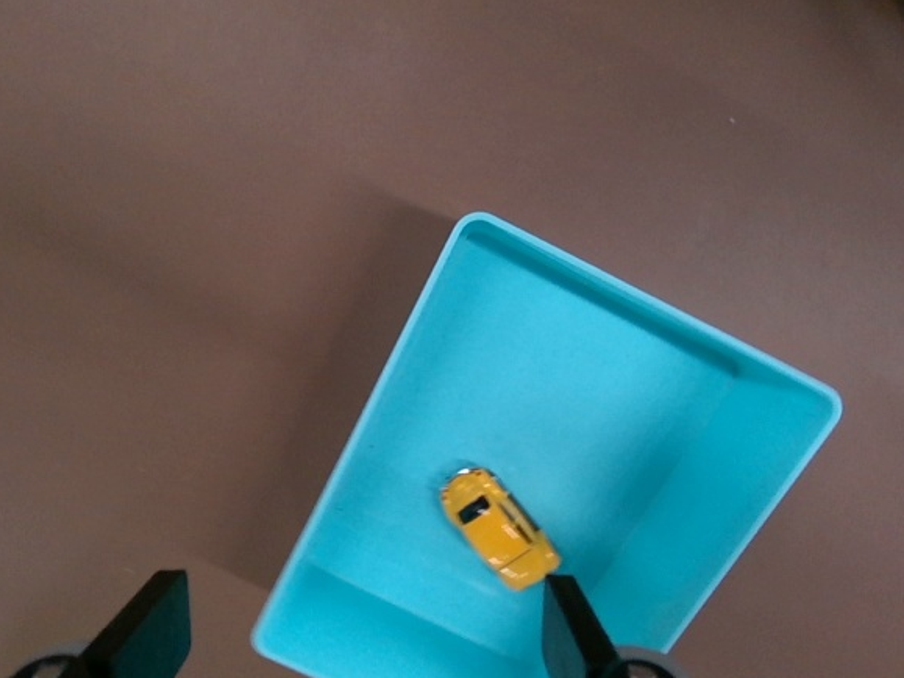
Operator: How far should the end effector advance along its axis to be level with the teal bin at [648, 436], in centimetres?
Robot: 28.1 centimetres
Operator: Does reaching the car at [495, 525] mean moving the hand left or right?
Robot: Right
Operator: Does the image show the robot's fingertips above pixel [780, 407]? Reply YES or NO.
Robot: NO
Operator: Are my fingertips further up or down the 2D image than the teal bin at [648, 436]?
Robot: Down
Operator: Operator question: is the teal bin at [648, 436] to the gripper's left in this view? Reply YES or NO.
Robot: NO
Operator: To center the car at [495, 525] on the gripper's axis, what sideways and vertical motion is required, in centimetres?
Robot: Right: 7.5 centimetres, then down: 8.6 centimetres
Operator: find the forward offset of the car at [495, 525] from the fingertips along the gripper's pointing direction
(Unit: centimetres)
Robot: 26.5 centimetres
